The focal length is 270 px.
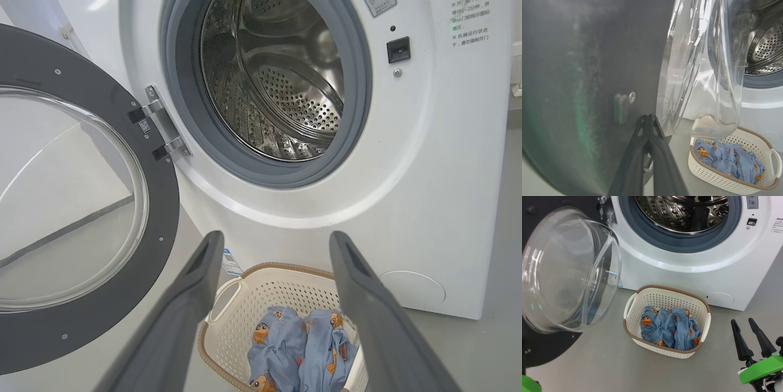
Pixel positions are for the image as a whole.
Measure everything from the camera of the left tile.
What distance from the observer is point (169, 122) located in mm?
459

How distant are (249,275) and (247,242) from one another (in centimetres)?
7.0

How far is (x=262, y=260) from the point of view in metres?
0.58

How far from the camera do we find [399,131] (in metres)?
0.30

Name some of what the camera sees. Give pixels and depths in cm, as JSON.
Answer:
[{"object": "label", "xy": [469, 24], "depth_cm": 20.2}, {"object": "perforated steel drum", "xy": [295, 104], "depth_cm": 63.3}]

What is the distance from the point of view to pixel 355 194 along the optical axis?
38.3 centimetres

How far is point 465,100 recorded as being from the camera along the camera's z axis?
234 mm

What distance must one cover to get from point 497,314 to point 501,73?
0.40 m

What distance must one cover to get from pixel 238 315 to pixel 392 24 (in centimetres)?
50.0

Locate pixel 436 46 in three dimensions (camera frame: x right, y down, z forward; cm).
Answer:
(15.4, -13.1, 22.5)

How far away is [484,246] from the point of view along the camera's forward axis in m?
0.31

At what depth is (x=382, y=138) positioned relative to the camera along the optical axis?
313mm

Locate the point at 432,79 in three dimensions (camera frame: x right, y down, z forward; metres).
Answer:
(0.164, -0.112, 0.246)

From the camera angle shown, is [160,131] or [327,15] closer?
[327,15]

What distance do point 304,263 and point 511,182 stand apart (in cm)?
57.7

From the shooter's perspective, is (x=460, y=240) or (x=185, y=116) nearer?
(x=460, y=240)

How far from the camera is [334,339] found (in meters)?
0.39

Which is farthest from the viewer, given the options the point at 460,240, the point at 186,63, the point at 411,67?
the point at 186,63
